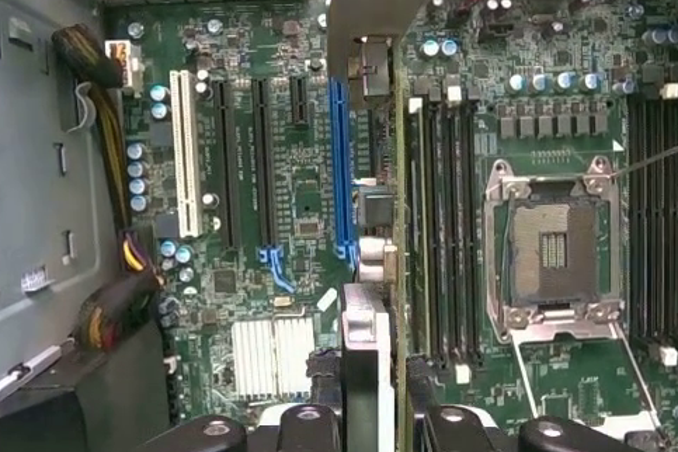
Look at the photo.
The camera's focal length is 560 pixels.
A person stands in front of the camera, facing it. Which of their hands, left or right, is nearer to the CPU socket?
left

Suppose the lens faces south horizontally: is the CPU socket more to the east or west of the image centre?
west

Does a leftward nudge carry the motherboard at x=549, y=89 toward the centre or away from the centre of the image?
toward the centre

